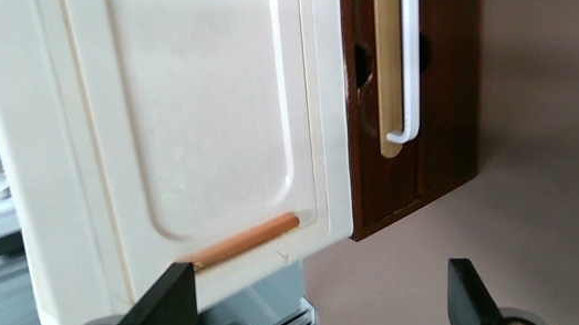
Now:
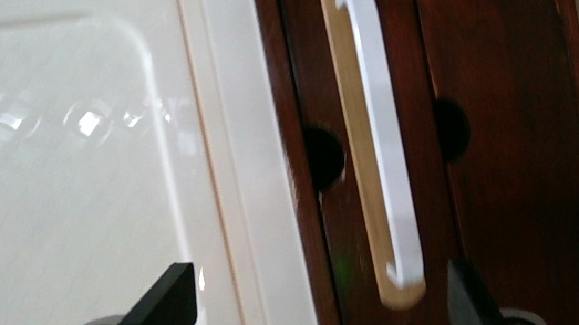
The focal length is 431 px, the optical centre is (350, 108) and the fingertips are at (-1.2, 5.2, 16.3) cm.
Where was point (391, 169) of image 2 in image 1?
[413, 78]
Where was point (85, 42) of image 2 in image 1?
out of view
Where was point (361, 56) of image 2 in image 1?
[406, 7]
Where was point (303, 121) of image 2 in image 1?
[355, 41]
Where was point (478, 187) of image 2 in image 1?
[432, 89]
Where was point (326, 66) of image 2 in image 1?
[369, 7]
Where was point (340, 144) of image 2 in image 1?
[370, 57]
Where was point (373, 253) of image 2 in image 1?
[381, 126]
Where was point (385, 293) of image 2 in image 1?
[384, 148]
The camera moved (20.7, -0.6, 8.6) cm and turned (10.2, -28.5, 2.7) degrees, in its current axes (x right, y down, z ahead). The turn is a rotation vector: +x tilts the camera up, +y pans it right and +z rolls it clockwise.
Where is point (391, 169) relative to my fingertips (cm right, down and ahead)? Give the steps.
Match in image 1: (413, 78)
Lens distortion: small
Corrected for the turn = (413, 78) rotated by (-10.2, 28.5, -2.7) degrees = (674, 149)
Parallax in x = 674 − 391 = 283 px
Pixels from centre = 674 − 350 = 324 px
Depth = (focal length × move right − pixels from centre × move ahead) / parallax = (431 × 20.7 − 324 × 8.6) / 283 = (8921.7 − 2786.4) / 283 = 6135.3 / 283 = 21.7 cm
Right of the camera = (x − centre x) × depth / focal length = (391 − 350) × 21.7 / 431 = 2.1 cm
Down from the camera = (y − centre y) × depth / focal length = (169 − 108) × 21.7 / 431 = 3.1 cm
From the fingertips = (right, down, depth) − fingertips = (2.1, 3.1, 21.7) − (-1.2, 5.2, 16.3) = (3.3, -2.1, 5.4) cm
If I closed now, would that point be between the fingertips? no
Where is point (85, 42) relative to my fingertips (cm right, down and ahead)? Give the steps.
Match in image 1: out of view, so can't triangulate
Estimated depth ≈ 22.2 cm
Right of the camera ≈ -13.8 cm
Down from the camera ≈ -3.5 cm
From the fingertips = (right, down, depth) − fingertips = (-13.8, -3.5, 22.2) − (-1.2, 5.2, 16.3) = (-12.6, -8.7, 5.9) cm
If I closed now, would that point be between the fingertips? no
